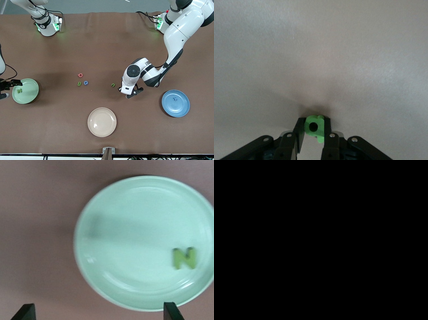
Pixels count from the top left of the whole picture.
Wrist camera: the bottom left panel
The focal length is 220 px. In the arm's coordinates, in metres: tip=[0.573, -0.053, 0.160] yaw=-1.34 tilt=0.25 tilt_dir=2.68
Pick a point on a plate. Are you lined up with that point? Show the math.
Plate: pixel (149, 241)
Spot straight below the gripper: (122, 235)
Error right in the picture ≈ 0.038 m
Error up in the picture ≈ -0.007 m
Picture right, in the arm's axes = (cos(yaw), sin(yaw)) = (cos(-1.34), sin(-1.34)) = (0.229, -0.973)
Picture up, in the arm's axes = (-sin(yaw), cos(yaw)) = (0.973, 0.229)
Move = error right * picture right + error up * picture up = 0.038 * (0.229, -0.973) + (-0.007) * (0.973, 0.229) = (0.002, -0.039) m
Goal = tip + move = (0.573, -0.053) + (0.002, -0.039) = (0.575, -0.092) m
Length of the move = sqrt(0.002^2 + (-0.039)^2) = 0.039 m
Lined up (within 0.02 m)? 0.039 >= 0.02, so no
